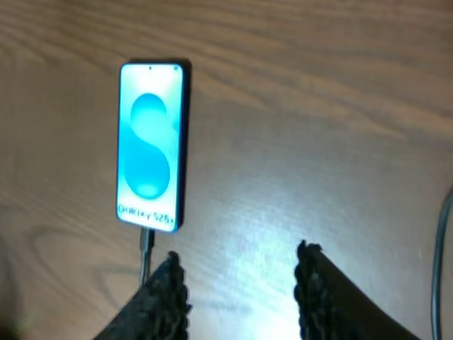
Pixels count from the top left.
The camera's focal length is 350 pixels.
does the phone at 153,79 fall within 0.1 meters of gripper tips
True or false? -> False.
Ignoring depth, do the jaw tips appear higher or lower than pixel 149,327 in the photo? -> Higher.
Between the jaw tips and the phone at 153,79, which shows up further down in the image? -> The jaw tips.
